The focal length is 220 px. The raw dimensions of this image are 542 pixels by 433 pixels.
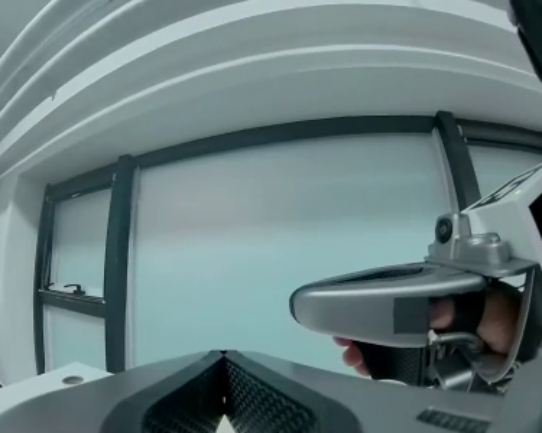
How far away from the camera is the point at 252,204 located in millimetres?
1025

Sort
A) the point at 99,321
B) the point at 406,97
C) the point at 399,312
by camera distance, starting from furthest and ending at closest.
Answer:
the point at 99,321
the point at 406,97
the point at 399,312

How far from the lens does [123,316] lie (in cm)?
93.1

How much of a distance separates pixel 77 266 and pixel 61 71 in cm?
121.3

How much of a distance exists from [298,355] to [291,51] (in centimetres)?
125.7

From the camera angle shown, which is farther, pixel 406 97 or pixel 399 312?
pixel 406 97

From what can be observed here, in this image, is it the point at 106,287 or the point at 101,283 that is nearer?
the point at 106,287

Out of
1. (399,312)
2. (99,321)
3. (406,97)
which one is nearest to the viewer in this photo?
(399,312)

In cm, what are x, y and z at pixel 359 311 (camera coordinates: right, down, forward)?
(4.1, 4.1, 9.2)

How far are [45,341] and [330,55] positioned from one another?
8.341ft

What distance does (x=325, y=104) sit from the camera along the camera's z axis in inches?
37.14

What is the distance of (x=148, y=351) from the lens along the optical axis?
0.90 meters

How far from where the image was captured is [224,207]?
1042 mm

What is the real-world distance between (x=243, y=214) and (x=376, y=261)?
616 mm

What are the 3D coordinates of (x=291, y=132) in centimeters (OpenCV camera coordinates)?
(10.3, -40.6, 105.3)

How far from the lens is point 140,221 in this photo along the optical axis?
110.0 cm

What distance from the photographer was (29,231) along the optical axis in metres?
1.05

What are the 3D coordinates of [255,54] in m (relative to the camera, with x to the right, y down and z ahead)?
(-0.041, -0.694, 0.845)

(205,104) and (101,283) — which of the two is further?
(101,283)

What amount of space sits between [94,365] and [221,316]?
1.00 meters

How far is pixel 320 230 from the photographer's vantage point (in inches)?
37.43

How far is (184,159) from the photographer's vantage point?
45.28 inches

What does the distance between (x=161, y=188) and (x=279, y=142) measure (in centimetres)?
68.5
